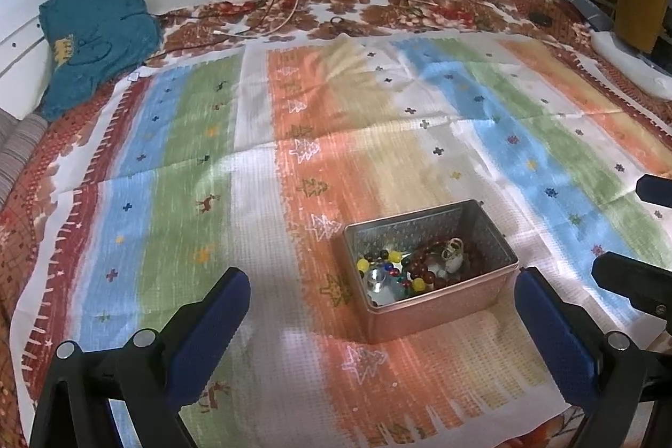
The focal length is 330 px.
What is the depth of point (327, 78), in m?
0.622
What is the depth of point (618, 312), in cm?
27.2
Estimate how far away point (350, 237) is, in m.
0.301
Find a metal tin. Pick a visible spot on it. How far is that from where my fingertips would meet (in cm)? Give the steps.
Where the fingertips would meet: pixel (380, 265), depth ≈ 13.1 cm
Metal tin: pixel (463, 219), depth ≈ 34.0 cm
Ahead = object depth - fingertip depth = 34.0 - 13.1 = 20.9 cm
Right of the fingertips ≈ 8.7 cm
Down from the fingertips ≈ 0.7 cm
Distance = √(ahead² + right² + down²) = √(20.9² + 8.7² + 0.7²) = 22.6 cm
